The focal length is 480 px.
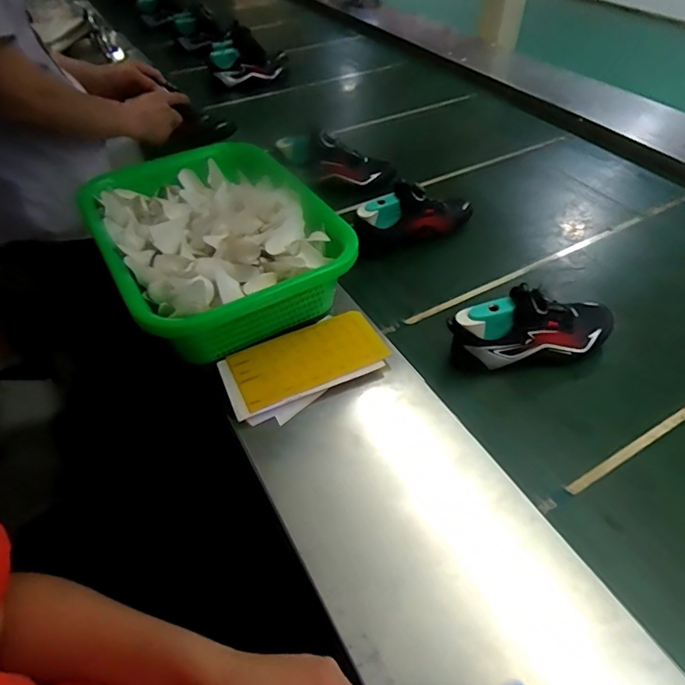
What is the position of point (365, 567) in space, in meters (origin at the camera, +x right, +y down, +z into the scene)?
(0.022, 0.217, 0.460)

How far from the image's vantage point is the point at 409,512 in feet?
1.623

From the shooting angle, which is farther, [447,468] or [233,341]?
[233,341]

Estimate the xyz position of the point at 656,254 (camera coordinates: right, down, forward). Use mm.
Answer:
(533, -149, 810)

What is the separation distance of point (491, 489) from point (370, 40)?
1.611 meters

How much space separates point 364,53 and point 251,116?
599 mm

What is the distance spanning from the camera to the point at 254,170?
0.834m

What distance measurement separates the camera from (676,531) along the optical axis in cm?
49.8

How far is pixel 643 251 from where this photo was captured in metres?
0.815

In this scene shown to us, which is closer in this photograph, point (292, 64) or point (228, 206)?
point (228, 206)

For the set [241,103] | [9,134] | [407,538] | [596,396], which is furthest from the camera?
[241,103]

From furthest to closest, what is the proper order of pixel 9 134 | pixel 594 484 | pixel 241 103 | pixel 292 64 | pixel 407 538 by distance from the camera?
1. pixel 292 64
2. pixel 241 103
3. pixel 9 134
4. pixel 594 484
5. pixel 407 538

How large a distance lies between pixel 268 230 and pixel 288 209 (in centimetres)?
5.5

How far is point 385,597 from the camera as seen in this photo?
0.439 m

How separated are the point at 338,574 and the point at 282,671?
0.137 m

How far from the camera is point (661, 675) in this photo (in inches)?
15.40

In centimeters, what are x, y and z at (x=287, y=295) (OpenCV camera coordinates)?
(-6.6, -5.6, 57.1)

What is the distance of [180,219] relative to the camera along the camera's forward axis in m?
0.656

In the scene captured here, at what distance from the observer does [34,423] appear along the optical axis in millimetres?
1239

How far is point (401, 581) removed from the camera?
448 mm

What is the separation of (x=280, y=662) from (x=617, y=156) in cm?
116.3

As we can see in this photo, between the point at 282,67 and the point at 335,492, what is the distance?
1360 mm

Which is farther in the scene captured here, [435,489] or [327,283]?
[327,283]
